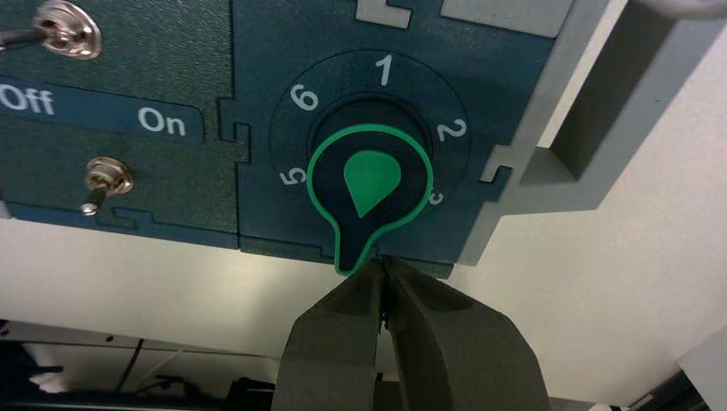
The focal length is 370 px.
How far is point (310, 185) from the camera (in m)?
0.119
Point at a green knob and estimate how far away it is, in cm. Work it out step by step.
Position in the image: (370, 183)
Edge pixels: (325, 218), (414, 138)
Span in pixels = √((414 - 325)² + (218 - 138)²) = 120 px
Real span ≈ 4.0 cm
Distance = focal length · real span / span in pixels = 370 · 4.0 / 120 = 12.3 cm
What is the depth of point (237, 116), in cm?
12.9
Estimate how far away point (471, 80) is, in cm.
11.9
